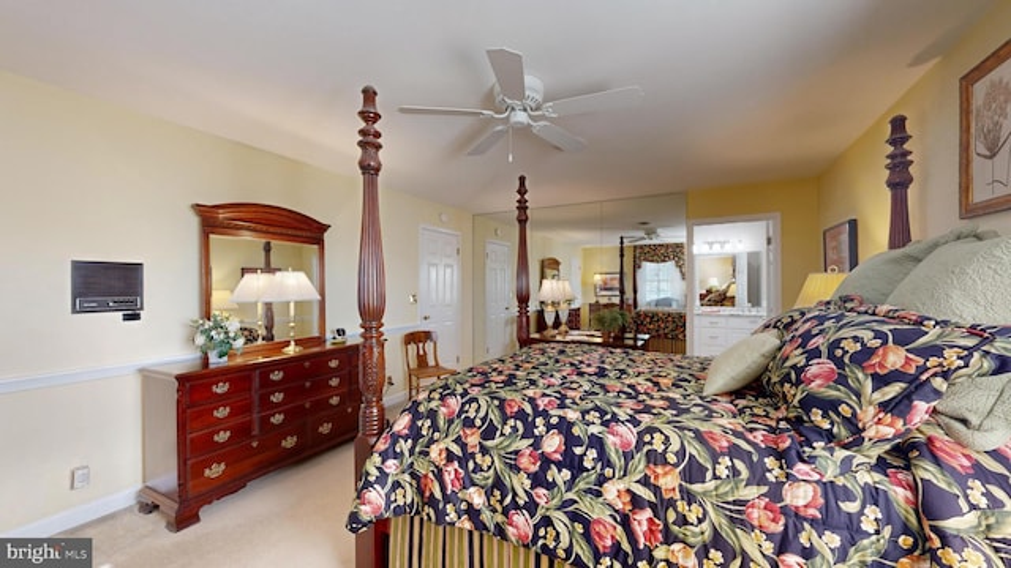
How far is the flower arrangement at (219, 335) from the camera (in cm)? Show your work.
Edges: (193, 338), (244, 338)
Real span ≈ 34.0 cm
Span in pixels = 244 − 193 = 51 px
Focal length ≈ 380 px
Distance from the camera = focal length × real span ÷ span in pixels = 380 × 34.0 ÷ 51 = 253.3 cm
